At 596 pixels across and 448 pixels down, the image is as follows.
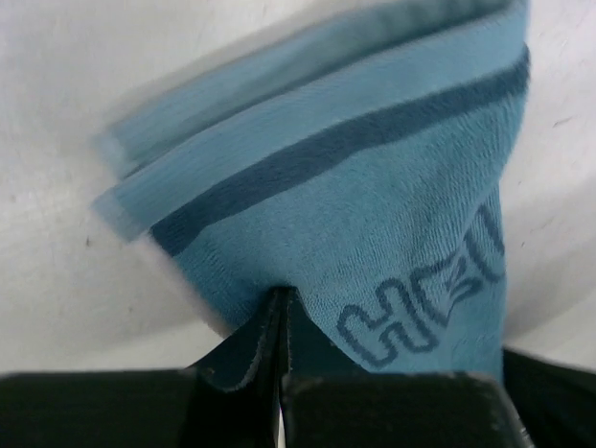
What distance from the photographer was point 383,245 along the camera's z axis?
0.156 m

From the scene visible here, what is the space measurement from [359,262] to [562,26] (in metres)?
0.118

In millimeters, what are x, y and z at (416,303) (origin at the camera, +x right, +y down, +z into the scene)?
(57, 38, 178)

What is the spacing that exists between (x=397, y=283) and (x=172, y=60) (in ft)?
0.411

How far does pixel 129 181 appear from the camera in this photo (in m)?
0.111

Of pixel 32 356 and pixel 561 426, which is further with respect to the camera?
pixel 561 426

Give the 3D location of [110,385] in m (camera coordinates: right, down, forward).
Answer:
(-0.017, 0.014, 0.033)

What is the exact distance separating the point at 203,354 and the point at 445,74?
5.59 inches

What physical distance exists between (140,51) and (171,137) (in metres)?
0.024

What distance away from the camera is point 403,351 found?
0.193 meters

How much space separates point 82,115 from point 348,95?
0.256 ft

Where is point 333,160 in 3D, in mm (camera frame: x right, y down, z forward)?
(13, -22, 132)

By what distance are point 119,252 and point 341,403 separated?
0.361ft

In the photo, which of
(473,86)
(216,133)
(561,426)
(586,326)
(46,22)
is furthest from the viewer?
(586,326)

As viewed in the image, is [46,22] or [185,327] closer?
[46,22]

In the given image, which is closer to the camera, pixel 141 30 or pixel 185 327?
pixel 141 30

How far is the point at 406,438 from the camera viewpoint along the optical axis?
0.030m

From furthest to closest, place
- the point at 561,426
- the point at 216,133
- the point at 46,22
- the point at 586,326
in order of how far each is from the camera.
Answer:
1. the point at 586,326
2. the point at 561,426
3. the point at 216,133
4. the point at 46,22

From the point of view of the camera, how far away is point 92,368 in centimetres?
14.0

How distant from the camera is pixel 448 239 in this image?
0.162 meters

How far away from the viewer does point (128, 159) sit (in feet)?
0.358

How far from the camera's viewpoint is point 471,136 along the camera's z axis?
0.472 ft

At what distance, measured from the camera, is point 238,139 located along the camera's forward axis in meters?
0.116
